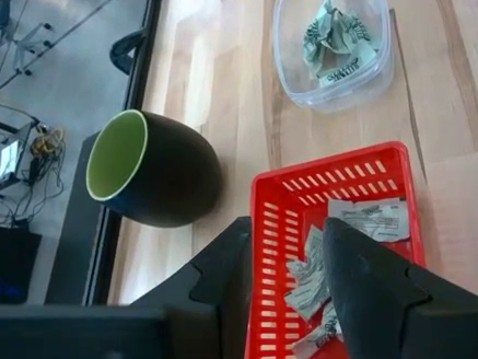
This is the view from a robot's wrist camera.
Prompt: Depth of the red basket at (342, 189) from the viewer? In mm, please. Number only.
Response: 260

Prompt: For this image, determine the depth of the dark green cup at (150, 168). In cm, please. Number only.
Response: 28.5

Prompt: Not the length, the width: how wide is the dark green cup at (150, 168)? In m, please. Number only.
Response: 0.129

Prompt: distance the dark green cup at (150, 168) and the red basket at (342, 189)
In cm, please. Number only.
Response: 15.2

